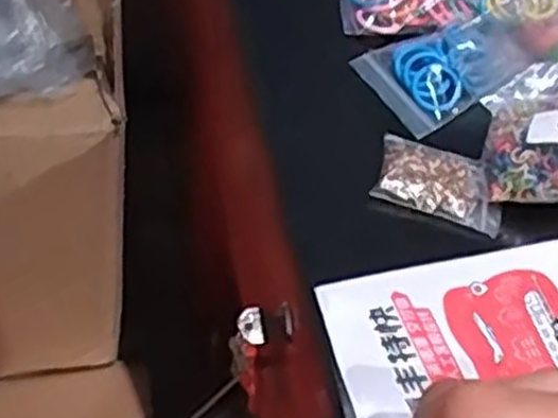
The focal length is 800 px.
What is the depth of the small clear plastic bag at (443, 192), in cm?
37.3
